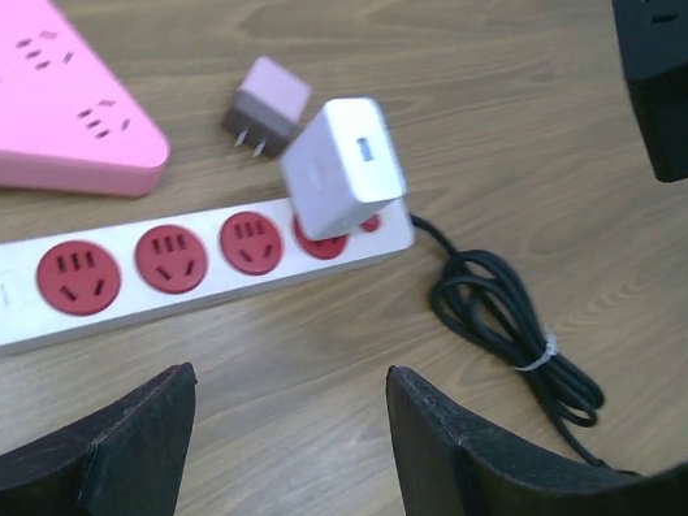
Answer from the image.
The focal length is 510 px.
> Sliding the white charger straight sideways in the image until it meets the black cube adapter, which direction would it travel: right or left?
right
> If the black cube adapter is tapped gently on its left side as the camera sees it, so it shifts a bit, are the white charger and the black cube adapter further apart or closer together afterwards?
further apart
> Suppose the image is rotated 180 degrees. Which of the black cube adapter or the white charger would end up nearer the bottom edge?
the black cube adapter
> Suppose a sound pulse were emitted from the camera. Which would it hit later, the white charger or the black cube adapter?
the white charger
